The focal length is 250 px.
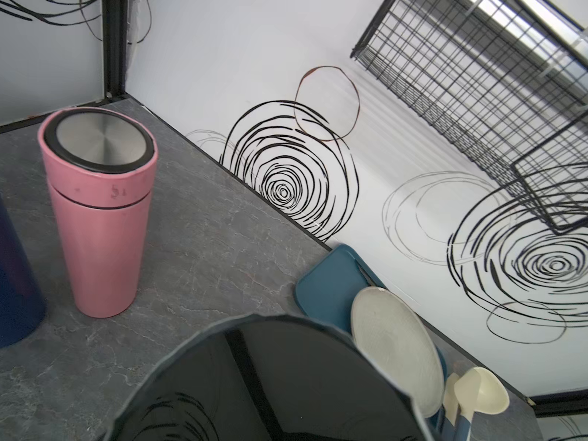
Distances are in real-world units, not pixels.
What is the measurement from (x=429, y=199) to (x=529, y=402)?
0.559 meters

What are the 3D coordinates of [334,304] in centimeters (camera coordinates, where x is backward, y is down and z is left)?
(-46.4, 14.6, -7.2)

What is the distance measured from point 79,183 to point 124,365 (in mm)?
218

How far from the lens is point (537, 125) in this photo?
36.4 cm

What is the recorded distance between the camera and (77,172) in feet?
0.430

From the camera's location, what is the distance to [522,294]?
1.696ft

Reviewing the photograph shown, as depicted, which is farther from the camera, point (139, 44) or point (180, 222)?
point (139, 44)

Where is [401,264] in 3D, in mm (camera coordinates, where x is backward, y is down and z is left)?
(-566, 92, -234)

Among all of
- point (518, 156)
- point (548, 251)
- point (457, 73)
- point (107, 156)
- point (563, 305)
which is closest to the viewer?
point (107, 156)

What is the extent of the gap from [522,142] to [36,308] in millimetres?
628

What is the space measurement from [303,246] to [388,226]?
0.595ft

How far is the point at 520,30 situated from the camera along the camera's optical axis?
30.5cm

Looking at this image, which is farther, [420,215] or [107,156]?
[420,215]

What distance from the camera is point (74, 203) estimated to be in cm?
14.6

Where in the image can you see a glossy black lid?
[303,382]

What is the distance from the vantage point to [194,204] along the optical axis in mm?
433

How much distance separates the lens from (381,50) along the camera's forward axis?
0.372 meters

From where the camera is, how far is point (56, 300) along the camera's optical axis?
0.836 ft
